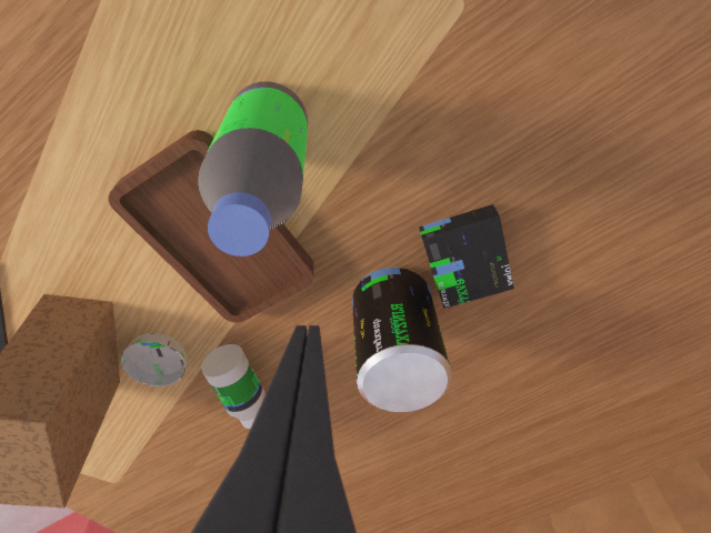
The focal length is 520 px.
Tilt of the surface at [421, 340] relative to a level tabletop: 90°
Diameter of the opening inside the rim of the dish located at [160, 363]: 2.3 inches
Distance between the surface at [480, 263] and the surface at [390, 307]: 3.6 inches
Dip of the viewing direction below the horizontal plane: 55°
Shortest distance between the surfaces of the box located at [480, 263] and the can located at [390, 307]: 0.3 inches
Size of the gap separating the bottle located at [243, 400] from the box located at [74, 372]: 3.4 inches
